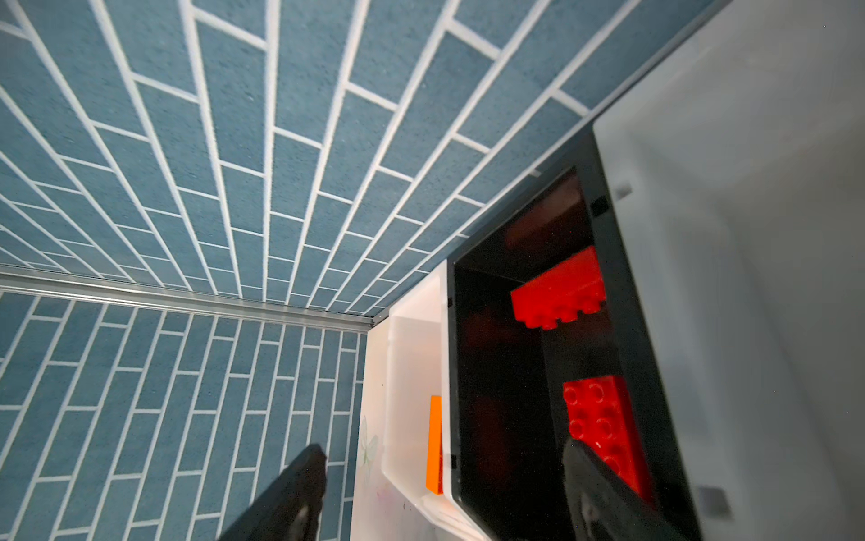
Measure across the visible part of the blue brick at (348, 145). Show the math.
Physical span ≈ 3.3 cm
Opposite edges: (333, 141), (373, 154)
Span in pixels = √((373 - 333)² + (154 - 141)²) = 42 px
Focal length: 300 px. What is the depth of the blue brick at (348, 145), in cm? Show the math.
Depth = focal length × physical span / span in pixels = 300 × 3.3 / 42 = 23.6 cm
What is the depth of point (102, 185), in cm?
29.9
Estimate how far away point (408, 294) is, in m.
0.277
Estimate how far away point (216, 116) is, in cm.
22.5
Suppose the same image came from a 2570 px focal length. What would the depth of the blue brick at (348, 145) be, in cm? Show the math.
Depth = focal length × physical span / span in pixels = 2570 × 3.3 / 42 = 201.9 cm
